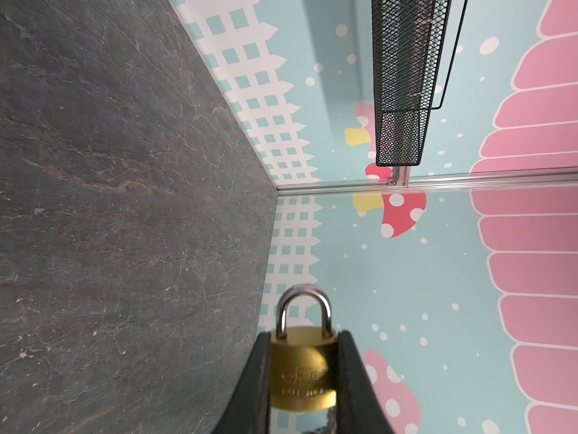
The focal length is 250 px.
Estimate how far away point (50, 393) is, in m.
0.254
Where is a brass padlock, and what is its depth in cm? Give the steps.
Pixel: (304, 347)
Endpoints: (271, 348), (337, 348)
Apparent size = 337 - 271 = 66 px
Real size ≈ 2.2 cm
Depth = focal length * real size / apparent size = 250 * 2.2 / 66 = 8.3 cm
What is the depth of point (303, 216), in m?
0.894
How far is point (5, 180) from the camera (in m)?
0.228
